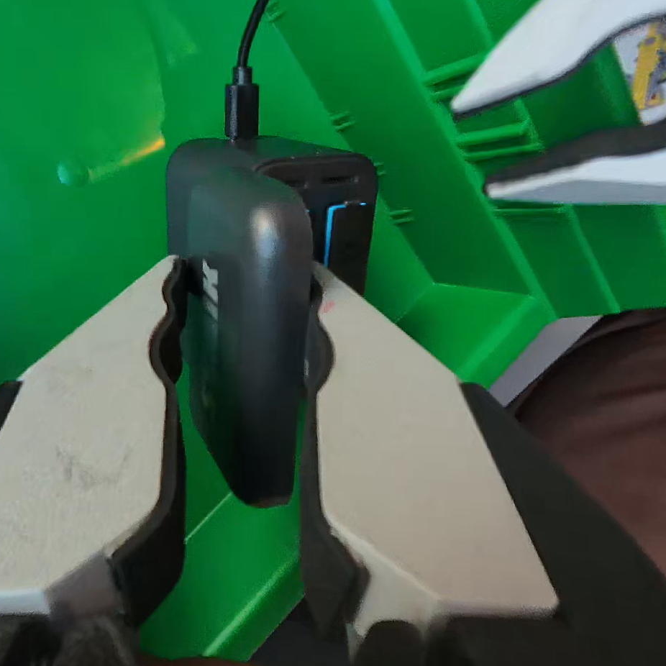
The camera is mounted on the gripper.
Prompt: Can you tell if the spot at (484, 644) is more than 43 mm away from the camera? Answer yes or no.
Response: yes

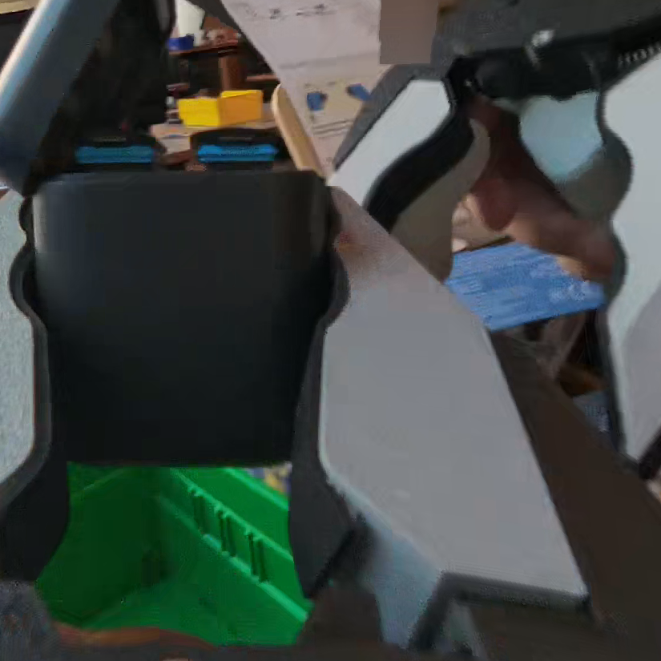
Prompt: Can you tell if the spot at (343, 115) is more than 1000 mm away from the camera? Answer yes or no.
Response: no

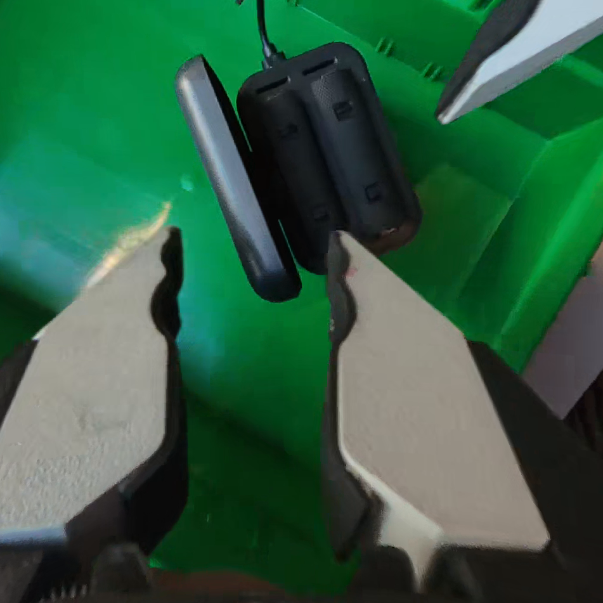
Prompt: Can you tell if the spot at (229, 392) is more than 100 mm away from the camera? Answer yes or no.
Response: yes

